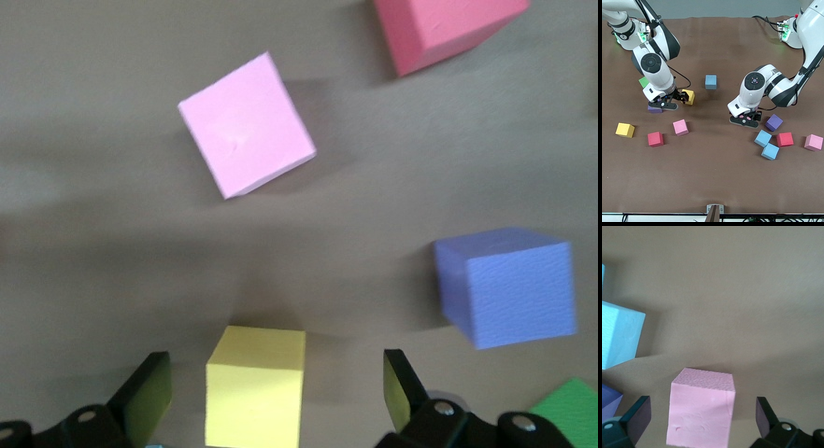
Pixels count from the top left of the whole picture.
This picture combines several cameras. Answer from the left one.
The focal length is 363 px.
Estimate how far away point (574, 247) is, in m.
0.271
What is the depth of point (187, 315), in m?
0.285
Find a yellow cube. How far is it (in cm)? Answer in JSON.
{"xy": [253, 396], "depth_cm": 23.0}
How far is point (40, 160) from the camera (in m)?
0.273
